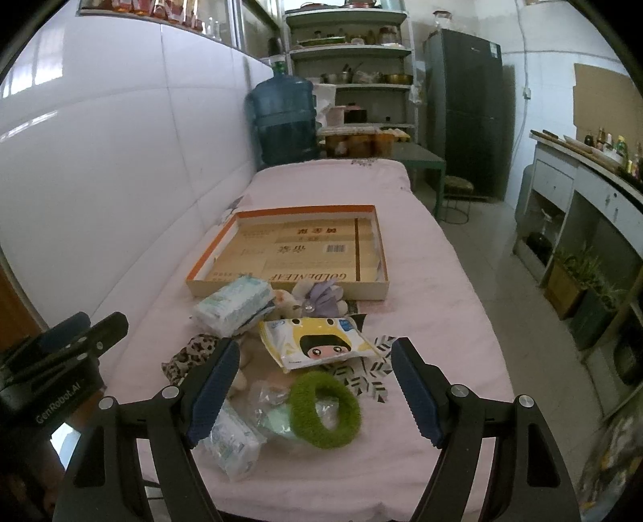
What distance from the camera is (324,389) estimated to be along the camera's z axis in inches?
8.11

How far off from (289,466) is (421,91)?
2195mm

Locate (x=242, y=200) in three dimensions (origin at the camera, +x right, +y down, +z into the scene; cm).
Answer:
(-21.3, -21.3, 66.9)

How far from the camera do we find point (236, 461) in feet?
0.476

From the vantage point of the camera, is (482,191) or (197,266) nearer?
(197,266)

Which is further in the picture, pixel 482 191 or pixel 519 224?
pixel 482 191

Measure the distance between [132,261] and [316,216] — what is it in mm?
362

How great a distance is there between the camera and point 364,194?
1.991ft

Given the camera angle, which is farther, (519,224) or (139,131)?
(519,224)

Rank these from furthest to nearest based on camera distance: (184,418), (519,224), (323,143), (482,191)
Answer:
(482,191) > (519,224) > (323,143) > (184,418)

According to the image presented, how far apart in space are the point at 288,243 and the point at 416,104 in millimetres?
1833

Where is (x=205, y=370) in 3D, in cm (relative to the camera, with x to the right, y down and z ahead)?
(-4.3, 3.7, 8.3)

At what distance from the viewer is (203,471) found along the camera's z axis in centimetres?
15.9

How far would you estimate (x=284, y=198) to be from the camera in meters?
0.632

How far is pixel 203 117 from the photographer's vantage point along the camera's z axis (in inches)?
20.49

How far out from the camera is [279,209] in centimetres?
49.7

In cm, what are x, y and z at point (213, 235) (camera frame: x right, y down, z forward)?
(-23.2, -8.7, 51.7)

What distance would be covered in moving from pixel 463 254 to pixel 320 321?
127.7cm

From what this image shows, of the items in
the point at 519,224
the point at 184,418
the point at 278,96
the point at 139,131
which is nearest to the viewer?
the point at 184,418

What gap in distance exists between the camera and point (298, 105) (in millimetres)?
830

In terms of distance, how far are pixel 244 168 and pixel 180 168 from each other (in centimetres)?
39.8

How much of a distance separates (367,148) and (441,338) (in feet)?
2.901

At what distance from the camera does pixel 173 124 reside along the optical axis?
408 millimetres
